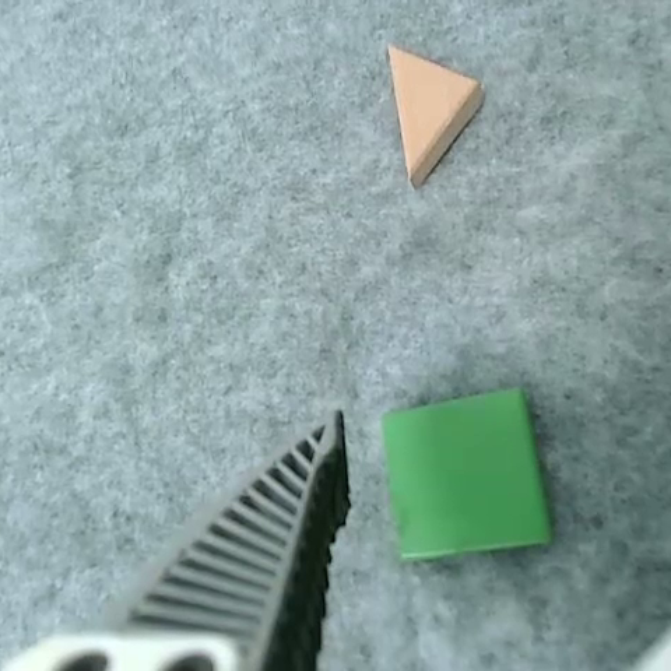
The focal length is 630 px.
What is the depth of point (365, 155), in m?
0.186
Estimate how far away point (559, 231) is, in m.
0.163
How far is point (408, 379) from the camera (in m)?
0.164
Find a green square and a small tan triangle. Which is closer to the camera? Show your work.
Green square: pixel (467, 475), depth ≈ 14.5 cm
Small tan triangle: pixel (431, 101), depth ≈ 17.7 cm
Comparison: 14.5 < 17.7
Closer: green square
